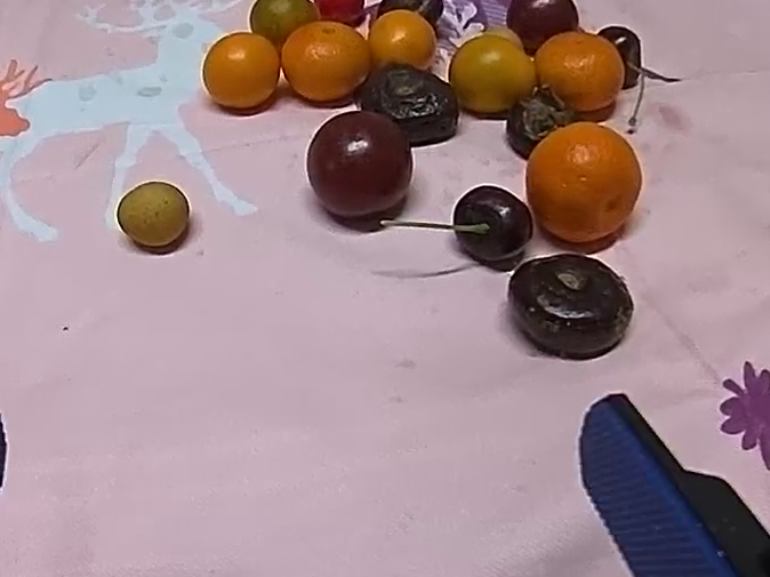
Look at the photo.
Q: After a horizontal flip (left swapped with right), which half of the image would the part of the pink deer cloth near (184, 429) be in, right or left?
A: Right
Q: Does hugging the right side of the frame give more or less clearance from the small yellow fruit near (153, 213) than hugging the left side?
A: More
